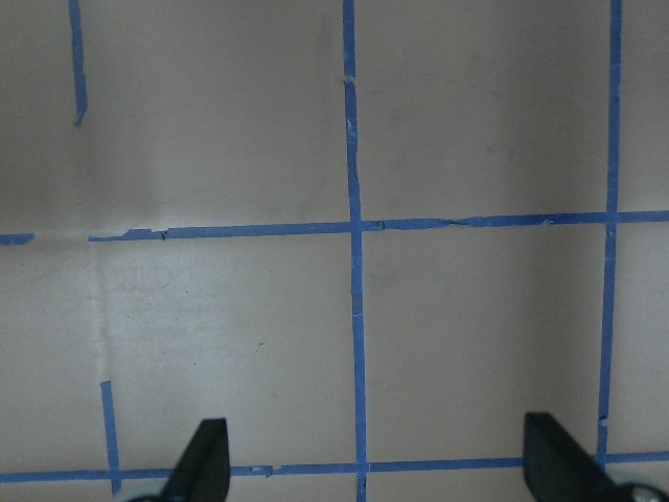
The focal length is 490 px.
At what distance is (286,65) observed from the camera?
1.427 ft

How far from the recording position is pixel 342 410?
47.6 cm

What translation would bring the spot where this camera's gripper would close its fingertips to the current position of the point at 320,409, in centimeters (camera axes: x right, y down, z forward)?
(-2.8, 9.7, 31.5)

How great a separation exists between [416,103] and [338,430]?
0.32 m

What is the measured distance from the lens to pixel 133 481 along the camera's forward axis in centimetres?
48.4

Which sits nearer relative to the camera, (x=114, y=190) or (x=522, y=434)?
(x=114, y=190)

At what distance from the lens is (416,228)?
1.488 ft

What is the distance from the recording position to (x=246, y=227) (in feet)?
1.49

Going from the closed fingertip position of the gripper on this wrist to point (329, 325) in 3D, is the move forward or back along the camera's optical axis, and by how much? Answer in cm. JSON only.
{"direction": "forward", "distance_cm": 30.5}

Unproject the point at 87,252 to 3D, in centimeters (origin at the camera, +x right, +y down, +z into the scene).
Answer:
(-23.4, 0.1, 45.6)

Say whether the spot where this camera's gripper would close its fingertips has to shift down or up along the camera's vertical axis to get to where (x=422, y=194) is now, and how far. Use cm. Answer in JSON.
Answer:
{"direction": "up", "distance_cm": 11.0}

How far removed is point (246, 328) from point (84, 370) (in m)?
0.16

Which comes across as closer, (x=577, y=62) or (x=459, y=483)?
(x=577, y=62)

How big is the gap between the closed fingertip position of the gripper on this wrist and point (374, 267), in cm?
30.2

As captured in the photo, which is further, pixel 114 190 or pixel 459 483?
pixel 459 483

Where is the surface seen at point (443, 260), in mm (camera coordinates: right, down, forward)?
(101, 9, 457)

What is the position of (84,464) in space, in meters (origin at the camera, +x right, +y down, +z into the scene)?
(-0.252, 0.213, 0.483)

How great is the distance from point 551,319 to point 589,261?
0.211ft

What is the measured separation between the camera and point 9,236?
0.45m

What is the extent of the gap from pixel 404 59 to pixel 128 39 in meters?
0.25

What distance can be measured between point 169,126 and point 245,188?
88mm

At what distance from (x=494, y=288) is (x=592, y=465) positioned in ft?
1.18

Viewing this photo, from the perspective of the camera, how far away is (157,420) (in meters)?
0.48

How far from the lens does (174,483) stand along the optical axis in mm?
111

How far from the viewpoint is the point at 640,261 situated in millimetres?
457
